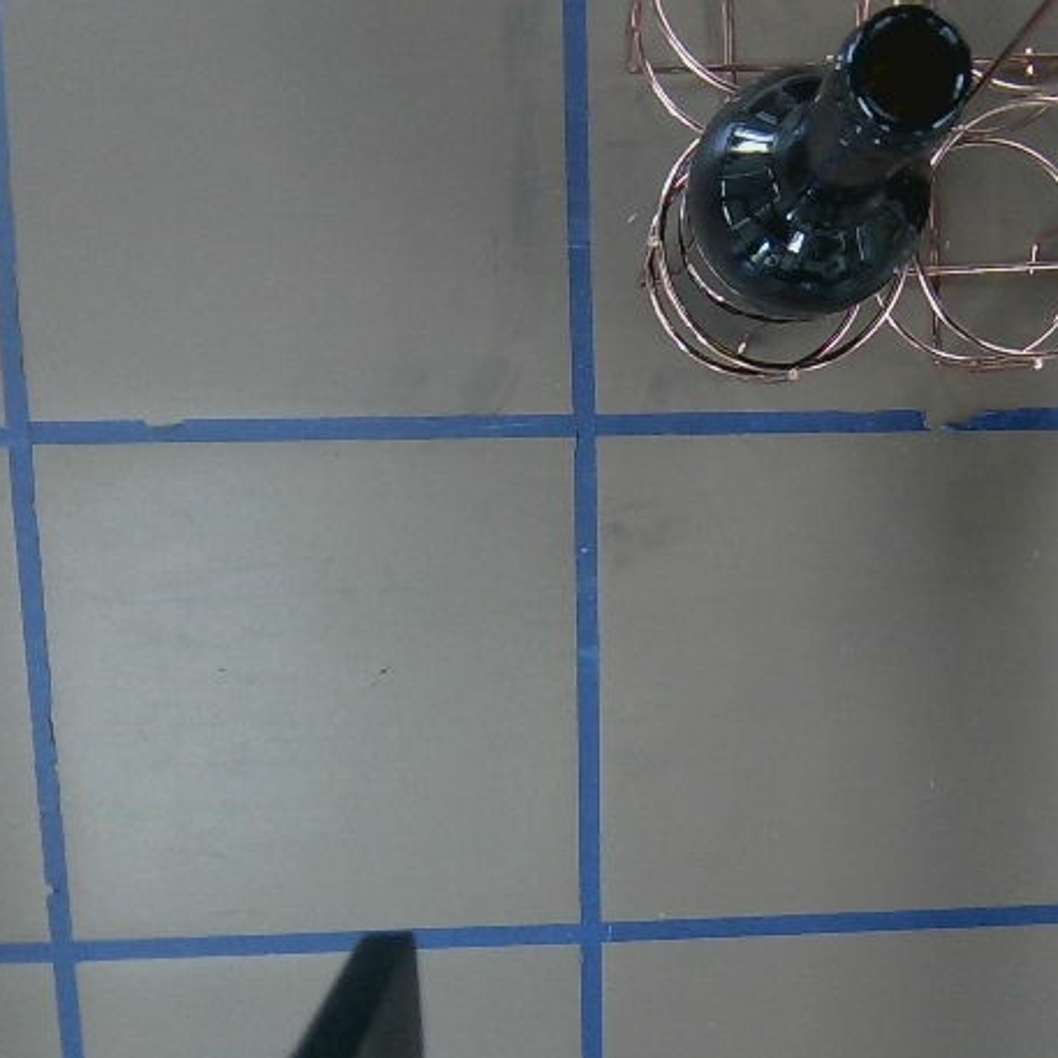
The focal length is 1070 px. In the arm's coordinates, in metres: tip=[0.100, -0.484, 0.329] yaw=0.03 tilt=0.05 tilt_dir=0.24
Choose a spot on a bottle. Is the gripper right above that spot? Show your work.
Bottle: pixel (809, 172)
Spot straight below the gripper: (652, 625)
Error right in the picture: about 0.034 m
Error up in the picture: about 0.145 m
Picture right, in the arm's axes = (cos(yaw), sin(yaw)) = (cos(0.03), sin(0.03)) = (1.000, 0.030)
Picture up, in the arm's axes = (-sin(yaw), cos(yaw)) = (-0.030, 1.000)
Move = error right * picture right + error up * picture up = 0.034 * (1.000, 0.030) + 0.145 * (-0.030, 1.000) = (0.030, 0.146) m
New position = tip + move = (0.100, -0.484) + (0.030, 0.146) = (0.130, -0.338) m
Distance to move = sqrt(0.030^2 + 0.146^2) = 0.149 m
Lined up (within 0.02 m)? 0.149 >= 0.02, so no
